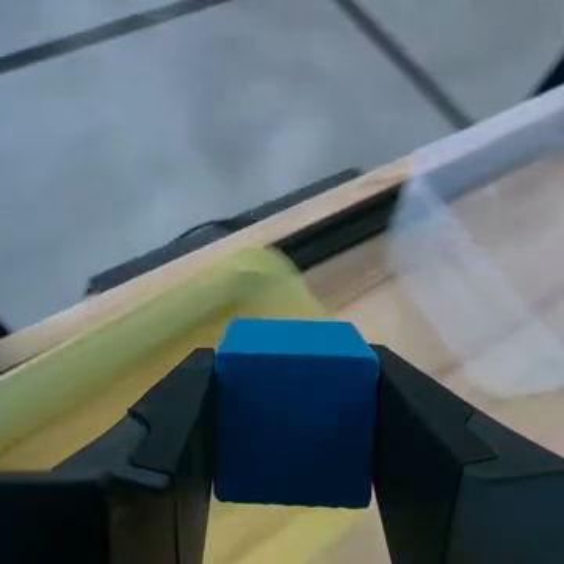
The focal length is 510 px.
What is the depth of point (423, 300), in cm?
30.6
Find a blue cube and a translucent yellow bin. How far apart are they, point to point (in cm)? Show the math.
Blue cube: pixel (295, 367), depth ~ 8.9 cm
Translucent yellow bin: pixel (16, 425), depth ~ 25.3 cm
Offset in the image plane ~ 13.4 cm
Depth offset = 25.3 - 8.9 = 16.4 cm
Total distance = sqrt(offset in the image plane**2 + depth offset**2) = sqrt(13.4**2 + 16.4**2) = 21.2 cm
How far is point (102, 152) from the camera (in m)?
1.382
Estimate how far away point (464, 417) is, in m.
0.075
